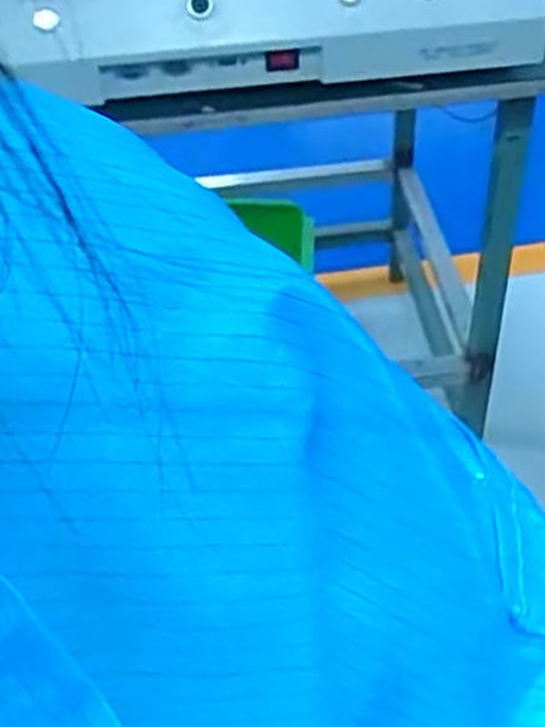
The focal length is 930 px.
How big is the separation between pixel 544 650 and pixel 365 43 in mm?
647

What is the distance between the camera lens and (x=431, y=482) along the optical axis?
9.52 inches

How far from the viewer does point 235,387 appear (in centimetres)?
20.3

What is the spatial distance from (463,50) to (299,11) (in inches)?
6.12

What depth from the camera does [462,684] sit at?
10.02 inches

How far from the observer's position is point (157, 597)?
7.60 inches

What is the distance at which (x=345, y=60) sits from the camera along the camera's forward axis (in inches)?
32.53

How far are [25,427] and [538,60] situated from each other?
30.30 inches

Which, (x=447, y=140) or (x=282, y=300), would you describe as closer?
(x=282, y=300)

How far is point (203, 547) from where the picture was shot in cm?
19.7

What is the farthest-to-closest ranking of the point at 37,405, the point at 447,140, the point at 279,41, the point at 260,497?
the point at 447,140
the point at 279,41
the point at 260,497
the point at 37,405

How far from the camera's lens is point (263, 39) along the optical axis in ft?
2.666

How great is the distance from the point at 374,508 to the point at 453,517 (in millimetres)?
21

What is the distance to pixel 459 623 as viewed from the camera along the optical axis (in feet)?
0.824

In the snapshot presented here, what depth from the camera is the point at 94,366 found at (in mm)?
188

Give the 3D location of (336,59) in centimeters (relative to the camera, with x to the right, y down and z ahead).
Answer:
(5.8, -27.6, 82.4)

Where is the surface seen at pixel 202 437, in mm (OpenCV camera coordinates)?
(-15, 15, 199)

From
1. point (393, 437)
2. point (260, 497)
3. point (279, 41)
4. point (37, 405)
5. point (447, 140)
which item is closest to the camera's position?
point (37, 405)

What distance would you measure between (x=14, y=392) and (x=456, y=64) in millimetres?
748

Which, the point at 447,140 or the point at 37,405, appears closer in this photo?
the point at 37,405

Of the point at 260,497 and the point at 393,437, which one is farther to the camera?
the point at 393,437

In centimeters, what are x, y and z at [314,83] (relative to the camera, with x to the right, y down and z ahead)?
(3.9, -26.0, 84.7)

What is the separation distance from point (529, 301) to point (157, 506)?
155.9cm
